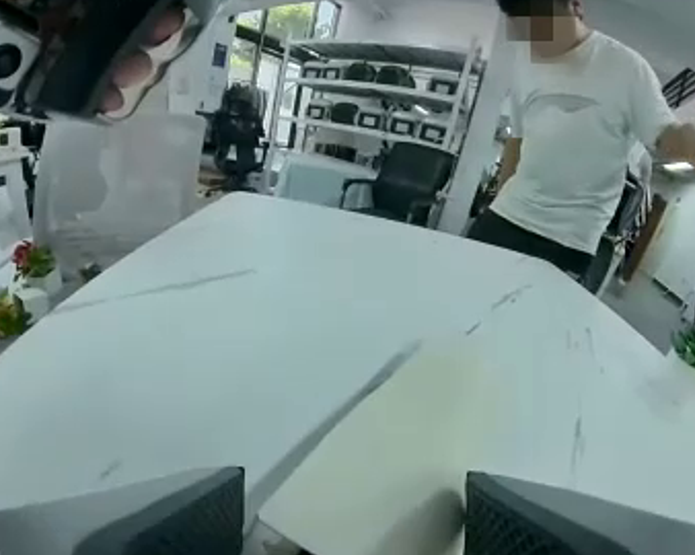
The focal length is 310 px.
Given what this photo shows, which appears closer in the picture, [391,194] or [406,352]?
[406,352]

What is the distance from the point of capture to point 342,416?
0.161 m

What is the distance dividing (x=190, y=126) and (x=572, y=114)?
1027mm

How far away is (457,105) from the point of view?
2.482m

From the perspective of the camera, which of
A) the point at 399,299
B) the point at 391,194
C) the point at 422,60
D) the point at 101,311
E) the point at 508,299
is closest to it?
the point at 101,311

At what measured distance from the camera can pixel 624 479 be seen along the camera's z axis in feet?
0.460

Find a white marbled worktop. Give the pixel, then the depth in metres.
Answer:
[208,323], 0.211 metres

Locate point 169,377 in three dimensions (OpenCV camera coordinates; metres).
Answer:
(-0.103, 0.055, 0.158)

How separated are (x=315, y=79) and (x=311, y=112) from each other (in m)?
0.356

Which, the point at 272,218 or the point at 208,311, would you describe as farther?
the point at 272,218

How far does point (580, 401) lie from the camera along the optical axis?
212mm

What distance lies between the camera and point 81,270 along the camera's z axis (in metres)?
0.687

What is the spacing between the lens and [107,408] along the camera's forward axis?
0.128 metres

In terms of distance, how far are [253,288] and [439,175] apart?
7.605 ft

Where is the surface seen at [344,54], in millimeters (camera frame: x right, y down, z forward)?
(-36, -2512, 3188)

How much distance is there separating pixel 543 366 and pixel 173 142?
0.912m

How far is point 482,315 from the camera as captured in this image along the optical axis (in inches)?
12.63

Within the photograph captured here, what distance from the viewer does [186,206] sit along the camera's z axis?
818mm

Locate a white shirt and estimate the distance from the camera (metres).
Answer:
(576, 118), 0.715 metres
